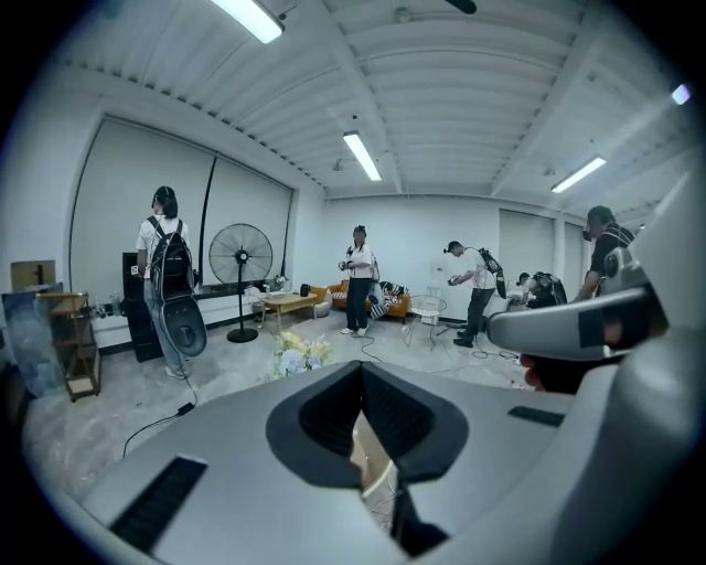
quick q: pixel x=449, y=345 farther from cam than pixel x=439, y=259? No.
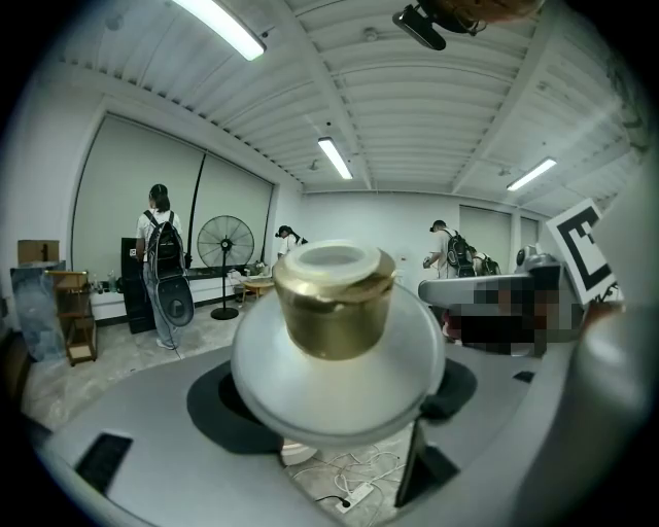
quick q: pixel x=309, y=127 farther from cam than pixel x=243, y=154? No.
